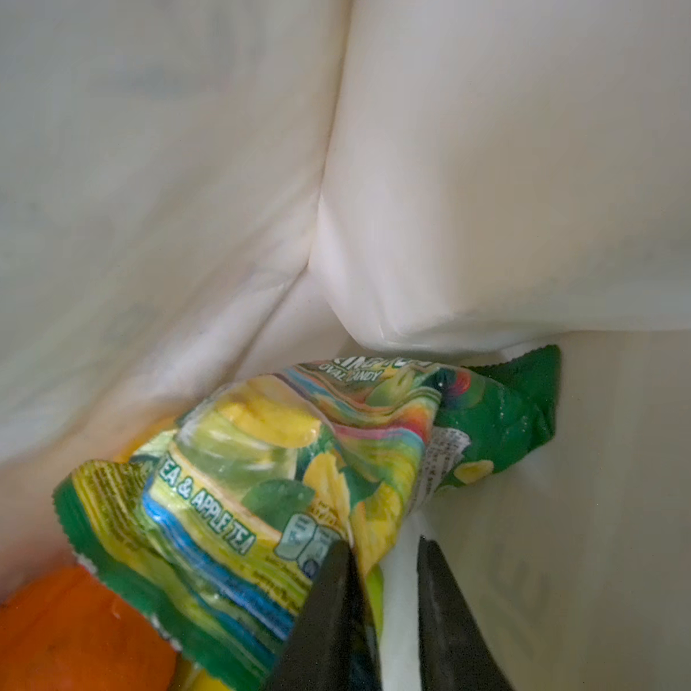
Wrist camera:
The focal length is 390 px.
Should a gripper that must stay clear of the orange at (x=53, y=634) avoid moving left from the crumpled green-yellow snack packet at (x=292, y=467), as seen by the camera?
yes

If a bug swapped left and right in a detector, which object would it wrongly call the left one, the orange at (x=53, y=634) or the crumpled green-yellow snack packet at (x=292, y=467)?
the crumpled green-yellow snack packet

